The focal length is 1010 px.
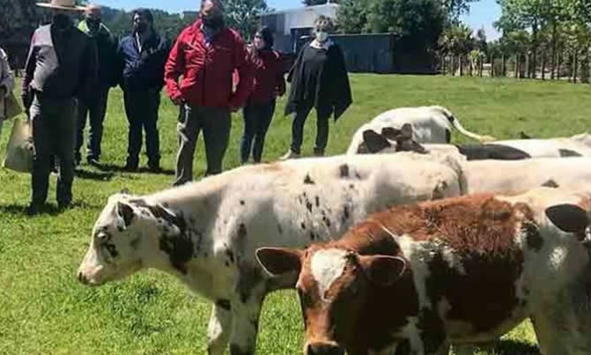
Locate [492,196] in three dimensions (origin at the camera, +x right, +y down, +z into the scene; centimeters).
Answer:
(113, 11, 578)

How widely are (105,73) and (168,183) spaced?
2.72 meters

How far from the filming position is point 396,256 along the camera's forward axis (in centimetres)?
529

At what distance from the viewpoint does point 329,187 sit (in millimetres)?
6945

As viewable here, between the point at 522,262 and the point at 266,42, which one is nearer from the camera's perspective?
the point at 522,262

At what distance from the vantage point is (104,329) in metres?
8.00

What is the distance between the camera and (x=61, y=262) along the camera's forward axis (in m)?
10.1

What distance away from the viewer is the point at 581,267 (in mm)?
5524

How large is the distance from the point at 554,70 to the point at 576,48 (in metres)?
3.05

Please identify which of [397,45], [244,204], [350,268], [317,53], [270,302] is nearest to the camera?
[350,268]

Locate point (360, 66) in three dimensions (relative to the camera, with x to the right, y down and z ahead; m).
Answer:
(4.60, -7.83, 71.18)

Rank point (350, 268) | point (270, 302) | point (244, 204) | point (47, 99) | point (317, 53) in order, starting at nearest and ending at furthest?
point (350, 268), point (244, 204), point (270, 302), point (47, 99), point (317, 53)

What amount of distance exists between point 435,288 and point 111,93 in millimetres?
30249

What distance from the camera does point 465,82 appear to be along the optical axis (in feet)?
152

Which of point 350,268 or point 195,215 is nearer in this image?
point 350,268

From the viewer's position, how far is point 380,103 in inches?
1189

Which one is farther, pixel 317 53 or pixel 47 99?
pixel 317 53

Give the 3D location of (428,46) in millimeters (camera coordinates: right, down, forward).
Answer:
(9814, -9684, 74436)

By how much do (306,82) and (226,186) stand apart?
343 inches

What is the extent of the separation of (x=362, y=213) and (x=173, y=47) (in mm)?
5120

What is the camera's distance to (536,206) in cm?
564

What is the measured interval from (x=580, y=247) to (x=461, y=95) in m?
30.2

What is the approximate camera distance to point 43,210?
12.3 meters
